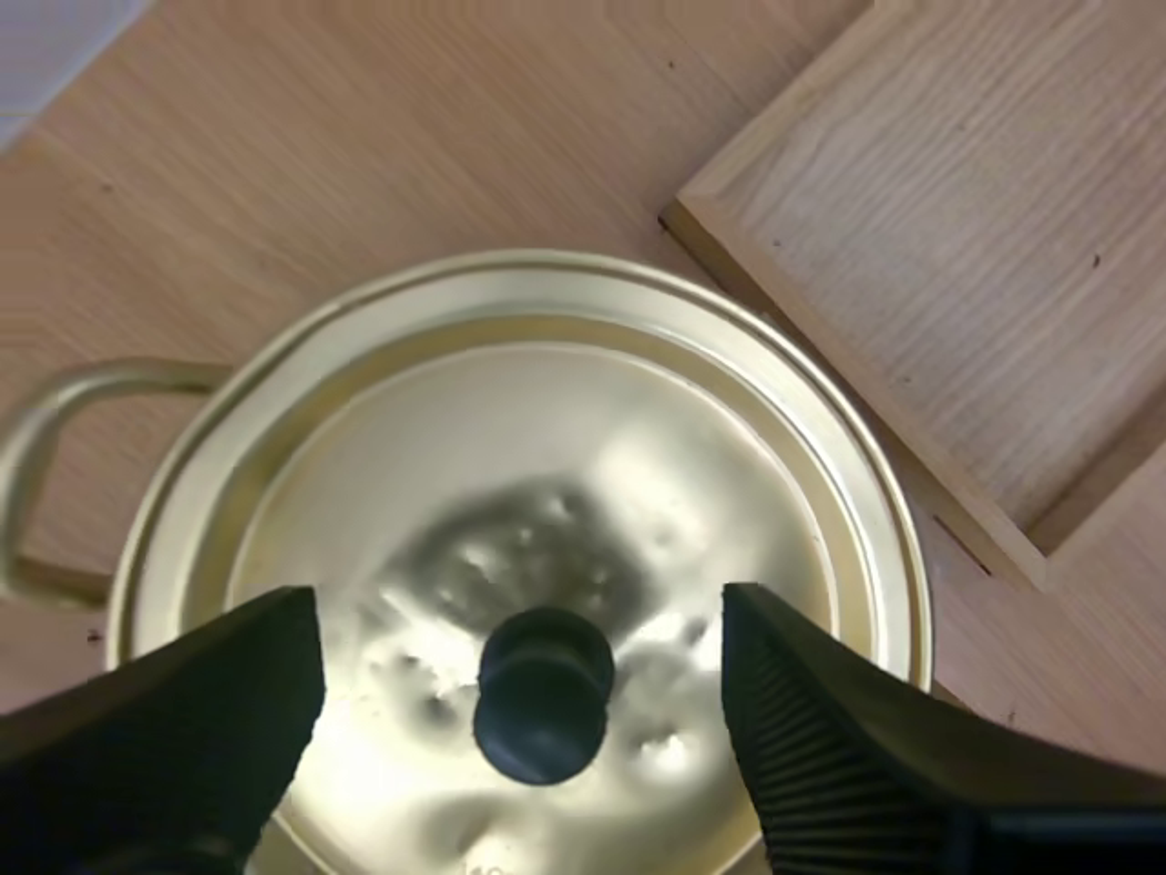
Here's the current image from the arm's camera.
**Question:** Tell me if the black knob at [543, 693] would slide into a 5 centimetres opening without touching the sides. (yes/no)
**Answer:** Yes

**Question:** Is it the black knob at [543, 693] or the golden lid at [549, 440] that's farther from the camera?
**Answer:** The golden lid is the farther one.

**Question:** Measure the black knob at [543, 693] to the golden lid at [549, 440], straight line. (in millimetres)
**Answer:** They're about 53 millimetres apart.

